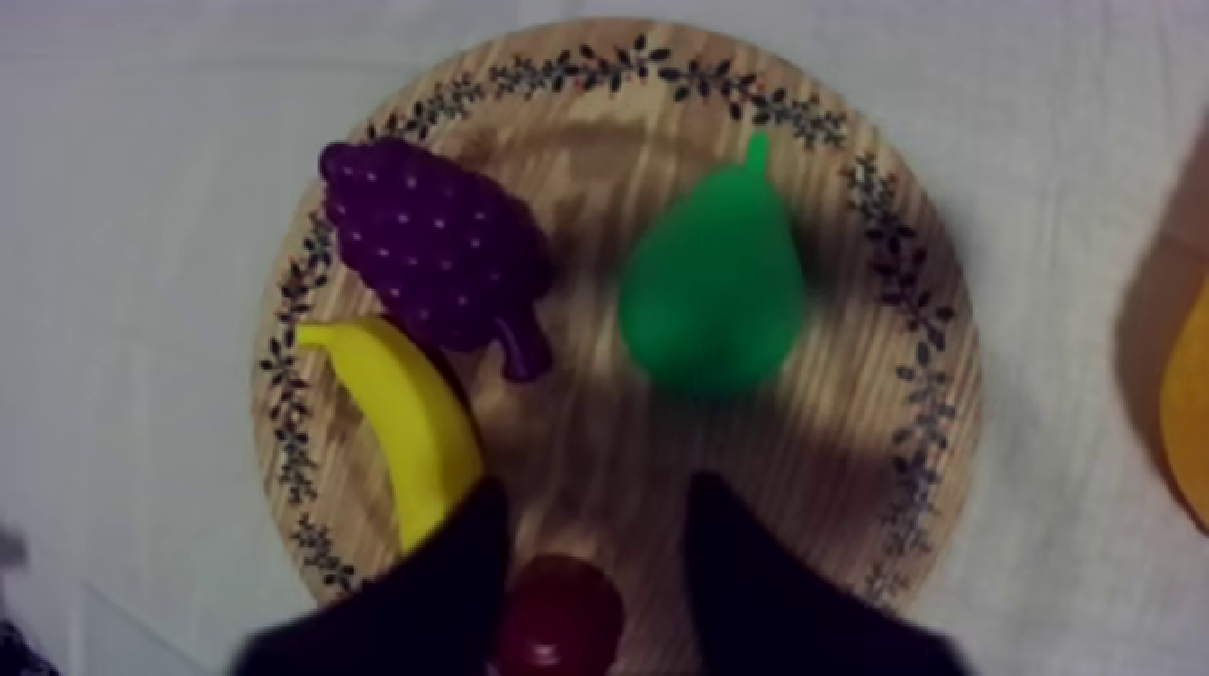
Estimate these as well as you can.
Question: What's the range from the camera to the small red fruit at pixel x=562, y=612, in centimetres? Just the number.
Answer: 22.8

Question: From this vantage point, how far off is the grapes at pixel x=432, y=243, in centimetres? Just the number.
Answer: 23.6

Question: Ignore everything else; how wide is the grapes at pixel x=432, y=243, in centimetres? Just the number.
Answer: 6.3

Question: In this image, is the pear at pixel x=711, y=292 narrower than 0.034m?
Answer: Nope.

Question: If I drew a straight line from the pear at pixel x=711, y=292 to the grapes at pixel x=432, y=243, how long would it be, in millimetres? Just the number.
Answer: 99

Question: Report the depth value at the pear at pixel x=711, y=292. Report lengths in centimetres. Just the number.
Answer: 20.8

